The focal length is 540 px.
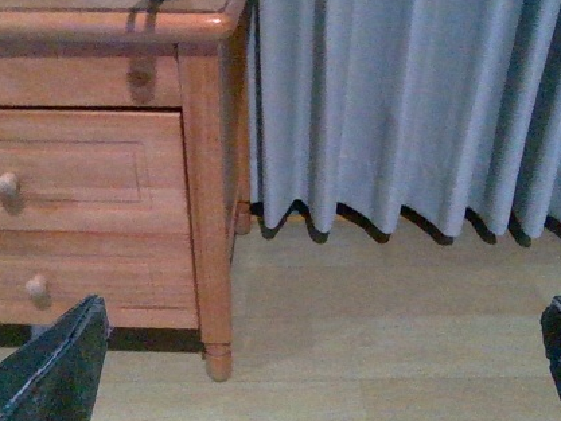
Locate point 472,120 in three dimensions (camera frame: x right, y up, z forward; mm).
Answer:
(318, 149, 881)

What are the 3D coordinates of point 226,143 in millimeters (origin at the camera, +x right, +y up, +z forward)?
(-62, 78, 621)

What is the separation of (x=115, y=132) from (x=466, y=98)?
0.59 m

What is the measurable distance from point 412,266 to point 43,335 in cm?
95.9

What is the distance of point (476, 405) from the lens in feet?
2.42

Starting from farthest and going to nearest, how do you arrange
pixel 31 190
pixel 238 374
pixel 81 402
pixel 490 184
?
pixel 490 184 → pixel 238 374 → pixel 31 190 → pixel 81 402

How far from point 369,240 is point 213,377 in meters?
0.45

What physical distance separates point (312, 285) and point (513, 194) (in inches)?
15.80

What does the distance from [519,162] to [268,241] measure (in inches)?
19.36

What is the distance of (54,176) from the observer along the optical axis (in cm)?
56.6

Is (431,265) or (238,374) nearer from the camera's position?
(238,374)

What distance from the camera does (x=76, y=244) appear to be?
612 millimetres

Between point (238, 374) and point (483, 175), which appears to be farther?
point (483, 175)

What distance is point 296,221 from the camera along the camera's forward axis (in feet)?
3.72

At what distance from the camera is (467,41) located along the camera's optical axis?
2.767ft

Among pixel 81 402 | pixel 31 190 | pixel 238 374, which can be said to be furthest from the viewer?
pixel 238 374

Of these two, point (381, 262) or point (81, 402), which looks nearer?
point (81, 402)

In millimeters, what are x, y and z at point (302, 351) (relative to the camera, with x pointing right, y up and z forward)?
(33, -215, 823)

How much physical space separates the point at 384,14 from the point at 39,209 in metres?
0.59

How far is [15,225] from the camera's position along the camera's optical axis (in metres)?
0.60

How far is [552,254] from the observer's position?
1.01 metres

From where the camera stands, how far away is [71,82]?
513mm

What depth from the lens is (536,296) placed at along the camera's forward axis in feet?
3.02
